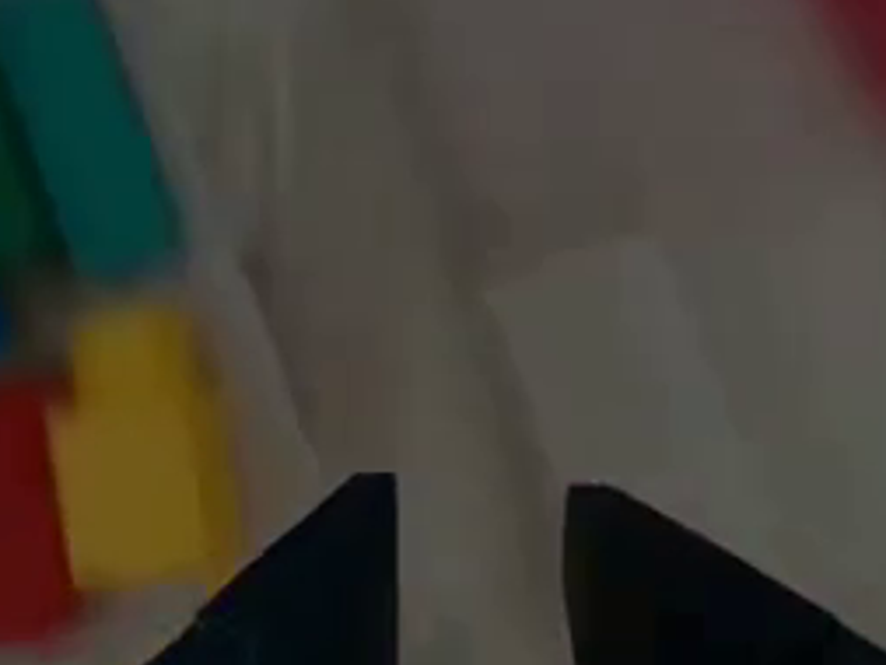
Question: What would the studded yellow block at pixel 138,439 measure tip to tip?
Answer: Approximately 6.3 centimetres.

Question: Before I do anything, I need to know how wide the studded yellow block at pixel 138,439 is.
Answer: Approximately 3.7 centimetres.

